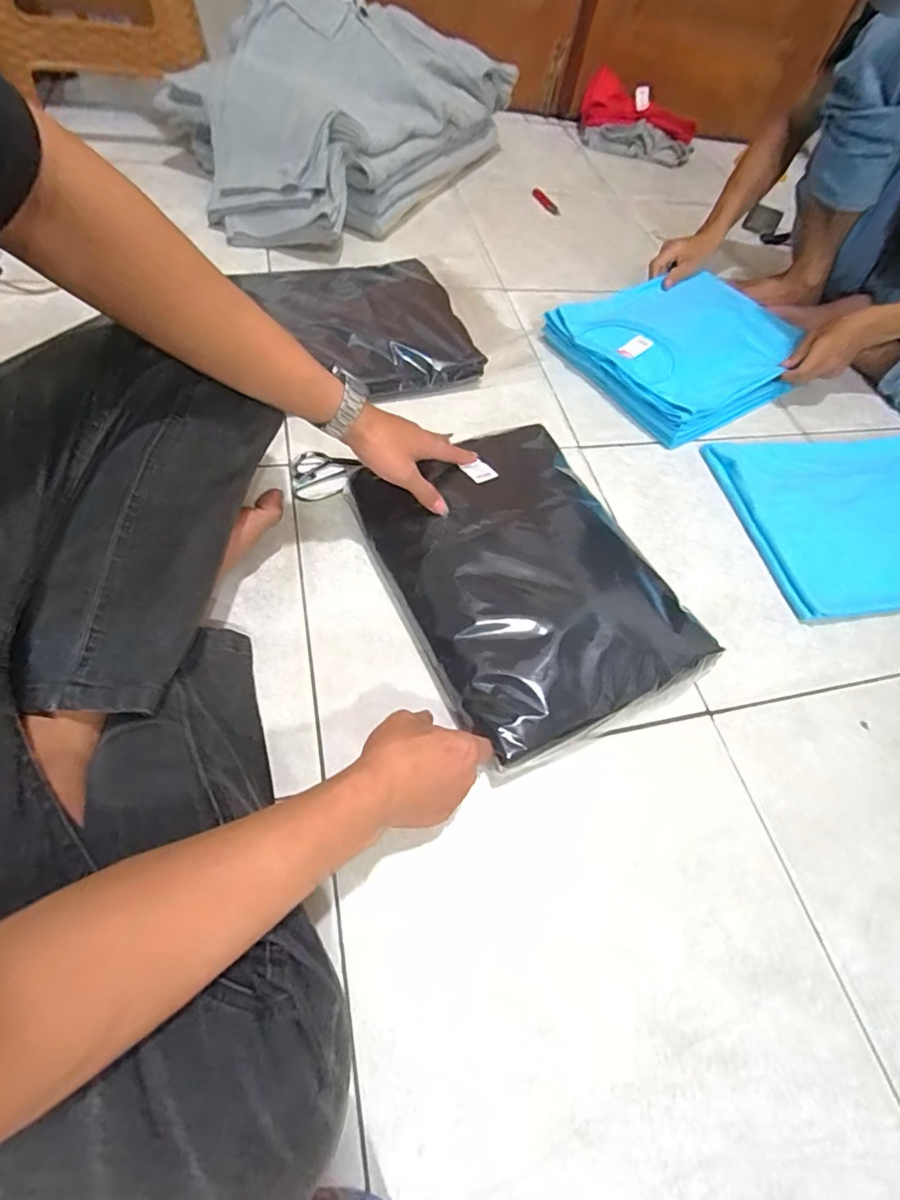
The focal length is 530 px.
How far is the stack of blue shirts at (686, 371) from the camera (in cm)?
86.0
